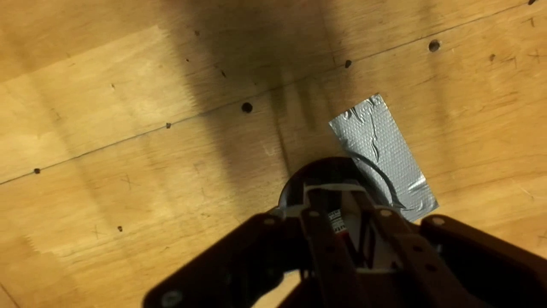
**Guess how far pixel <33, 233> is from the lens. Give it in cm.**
30.1cm.

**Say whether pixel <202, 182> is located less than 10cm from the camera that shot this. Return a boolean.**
False

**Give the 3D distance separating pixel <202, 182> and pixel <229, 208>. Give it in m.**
0.035m.

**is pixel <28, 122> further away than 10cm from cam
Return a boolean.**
True

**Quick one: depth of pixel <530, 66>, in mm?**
253mm.

